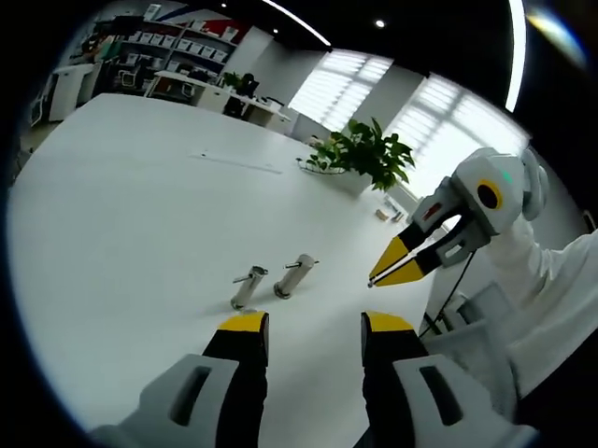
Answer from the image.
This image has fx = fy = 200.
Input: In terms of depth, which comes first from the camera: pixel column 313, row 168 or pixel column 290, row 125?
Output: Pixel column 313, row 168.
Input: Which sits further from the lens, pixel column 451, row 115 or pixel column 397, row 93?
Output: Pixel column 397, row 93.
Input: closest to cam between pixel column 288, row 172 and pixel column 465, row 188?
Output: Pixel column 465, row 188.
Input: At what distance from the camera does pixel column 157, row 329 appear?
Output: 11.8cm.
Input: Distance of pixel column 157, row 329 relative to pixel column 465, row 188?
Output: 30.3cm.
Input: Between pixel column 451, row 115 and pixel column 397, row 93, what's the distance?
Output: 84.6cm.
